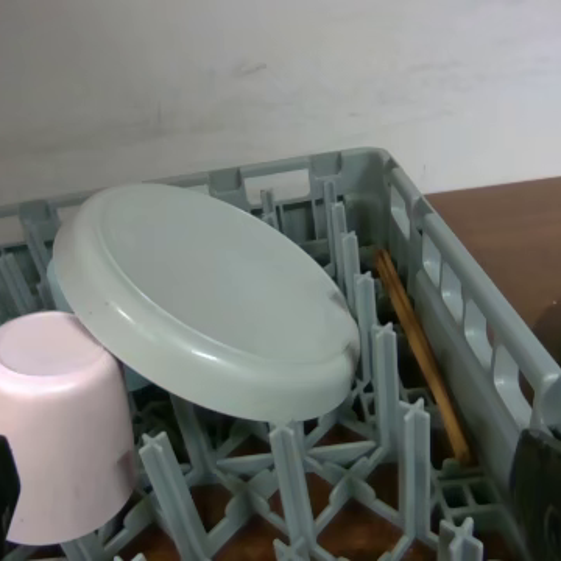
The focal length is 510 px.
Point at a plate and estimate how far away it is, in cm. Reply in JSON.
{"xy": [204, 299], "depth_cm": 24.5}
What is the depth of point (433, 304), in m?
0.318
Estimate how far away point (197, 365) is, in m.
0.215
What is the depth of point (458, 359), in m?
0.283
